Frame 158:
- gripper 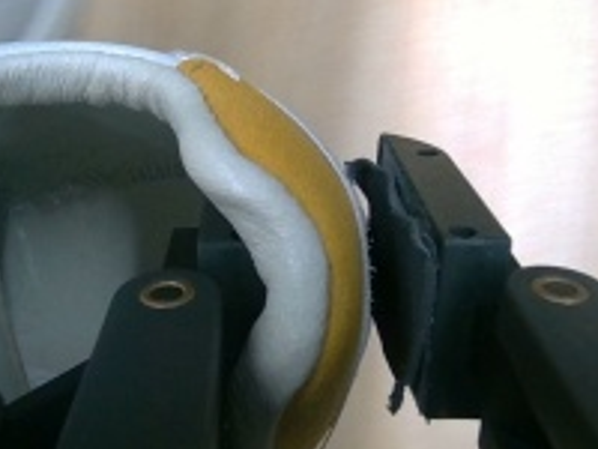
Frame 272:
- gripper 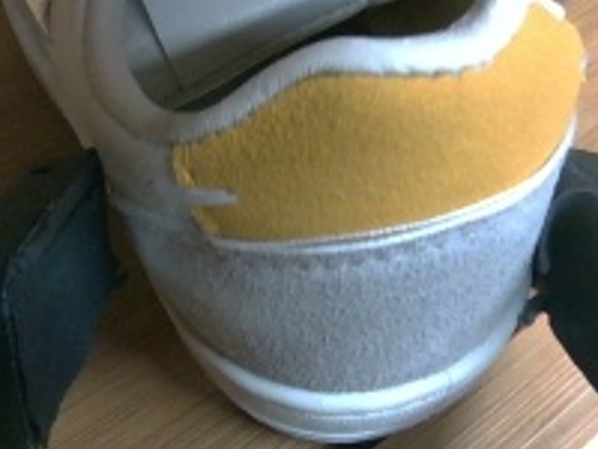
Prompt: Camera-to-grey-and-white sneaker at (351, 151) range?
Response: about 7.1 cm

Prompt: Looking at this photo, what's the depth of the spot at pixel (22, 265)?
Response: about 7.3 cm

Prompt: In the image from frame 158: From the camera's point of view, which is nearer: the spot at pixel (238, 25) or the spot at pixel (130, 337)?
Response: the spot at pixel (130, 337)

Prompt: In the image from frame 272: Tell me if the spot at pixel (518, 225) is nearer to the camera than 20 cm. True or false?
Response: true

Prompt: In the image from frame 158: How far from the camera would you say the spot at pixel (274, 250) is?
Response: about 8.3 cm

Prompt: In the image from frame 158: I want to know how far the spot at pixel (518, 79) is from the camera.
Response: about 17.7 cm

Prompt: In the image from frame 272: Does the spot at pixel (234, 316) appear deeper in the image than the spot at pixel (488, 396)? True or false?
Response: false

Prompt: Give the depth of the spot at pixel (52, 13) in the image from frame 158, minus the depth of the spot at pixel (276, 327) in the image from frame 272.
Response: 8.8 cm

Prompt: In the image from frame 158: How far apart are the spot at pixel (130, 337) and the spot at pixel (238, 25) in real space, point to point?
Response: about 12.9 cm

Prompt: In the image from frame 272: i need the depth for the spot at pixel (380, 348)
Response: about 8.6 cm

